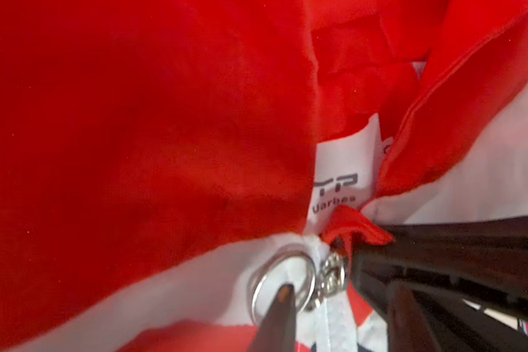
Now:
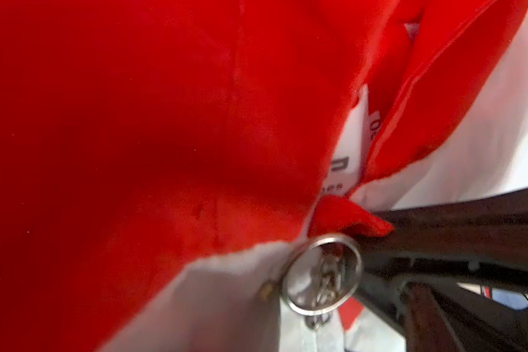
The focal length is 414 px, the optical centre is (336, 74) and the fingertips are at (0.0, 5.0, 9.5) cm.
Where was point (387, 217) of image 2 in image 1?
[389, 229]
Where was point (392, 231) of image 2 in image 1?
[391, 241]
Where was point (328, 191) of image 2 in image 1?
[342, 202]
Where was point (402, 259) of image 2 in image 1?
[398, 267]
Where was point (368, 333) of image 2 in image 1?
[380, 334]
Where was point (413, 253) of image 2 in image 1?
[405, 263]
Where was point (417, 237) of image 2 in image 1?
[409, 249]
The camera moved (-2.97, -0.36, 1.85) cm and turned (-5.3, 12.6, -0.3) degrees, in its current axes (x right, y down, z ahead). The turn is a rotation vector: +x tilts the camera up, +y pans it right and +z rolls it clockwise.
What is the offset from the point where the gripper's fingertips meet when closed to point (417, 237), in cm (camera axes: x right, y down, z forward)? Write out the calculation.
Same point in image 1: (409, 249)
Lens distortion: small
Without the rotation = (409, 249) rotated by (5.3, -12.6, 0.3) degrees = (315, 203)
Shift in x = 315 − 417 = -102 px
Pixels from centre = 315 − 336 = -21 px
Depth = (focal length × move right − pixels from centre × move ahead) / shift = (414 × (-2.97) − (-21) × 1.85) / (-102) = (-1229.58 − (-38.85)) / (-102) = -1190.73 / (-102) = 11.7 cm
Right of the camera ≈ 2.3 cm
Down from the camera ≈ 4.3 cm
From the fingertips = (right, down, depth) − fingertips = (2.3, 4.3, 11.7) − (0.0, 5.0, 9.5) = (2.3, -0.7, 2.2) cm
Would closing now pinch that exact spot? no
